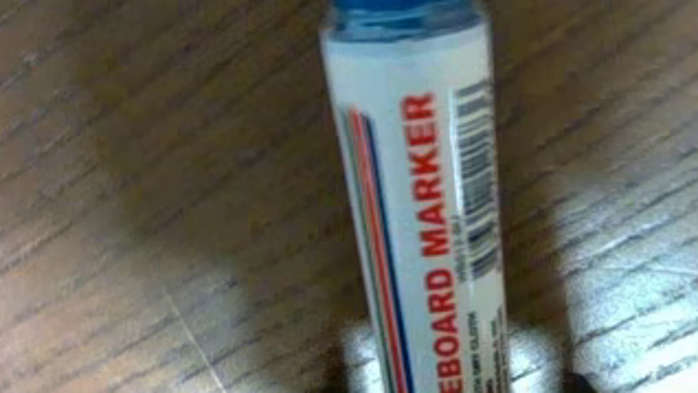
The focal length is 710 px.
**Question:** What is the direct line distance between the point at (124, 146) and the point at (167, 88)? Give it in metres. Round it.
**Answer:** 0.01 m

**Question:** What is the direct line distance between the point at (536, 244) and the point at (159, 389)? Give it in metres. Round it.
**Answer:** 0.05 m

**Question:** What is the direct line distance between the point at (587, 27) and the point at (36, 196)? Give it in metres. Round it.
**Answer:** 0.07 m

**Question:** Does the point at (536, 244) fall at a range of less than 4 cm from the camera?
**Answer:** nope

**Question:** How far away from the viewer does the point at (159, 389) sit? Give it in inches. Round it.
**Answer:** 4 in

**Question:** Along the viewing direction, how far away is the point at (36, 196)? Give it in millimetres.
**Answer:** 92 mm

